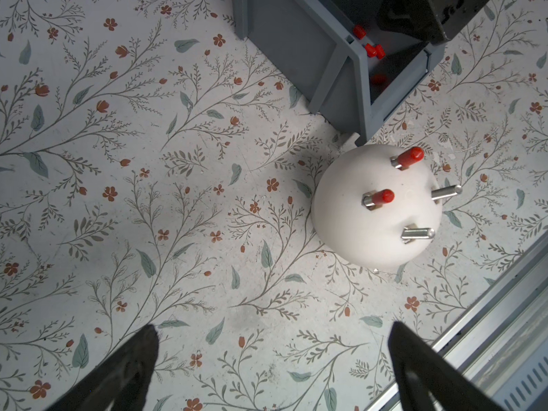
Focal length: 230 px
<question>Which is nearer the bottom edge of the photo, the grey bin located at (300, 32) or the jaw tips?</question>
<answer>the jaw tips</answer>
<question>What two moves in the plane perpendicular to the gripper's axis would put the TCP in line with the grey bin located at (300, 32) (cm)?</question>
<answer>right 3.2 cm and up 13.0 cm</answer>
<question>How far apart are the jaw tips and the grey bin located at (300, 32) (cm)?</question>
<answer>26.5 cm</answer>
